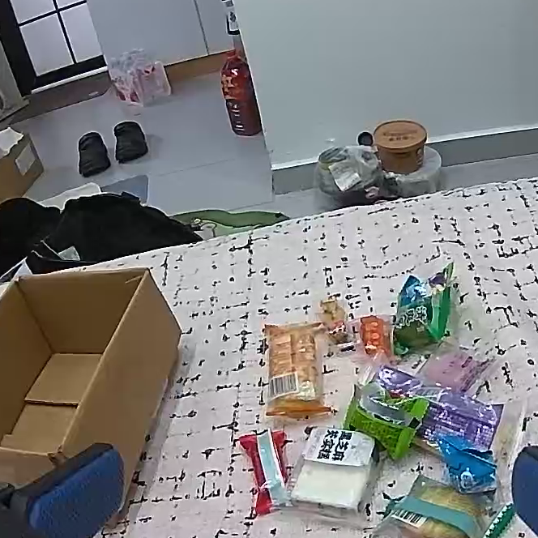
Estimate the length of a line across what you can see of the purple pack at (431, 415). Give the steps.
Physical size ≈ 4.3 cm
Edge pixels: (422, 443), (442, 386)
Size in the image = √((442 − 422)² + (443 − 386)²) = 60 px
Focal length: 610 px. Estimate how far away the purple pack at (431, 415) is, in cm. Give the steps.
Depth = focal length × physical size ÷ size in the image = 610 × 4.3 ÷ 60 = 43.7 cm
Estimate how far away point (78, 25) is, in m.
2.871
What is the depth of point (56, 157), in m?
2.256
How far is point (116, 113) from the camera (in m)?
2.474
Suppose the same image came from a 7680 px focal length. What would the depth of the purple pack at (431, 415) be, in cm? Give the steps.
Depth = focal length × physical size ÷ size in the image = 7680 × 4.3 ÷ 60 = 550.4 cm
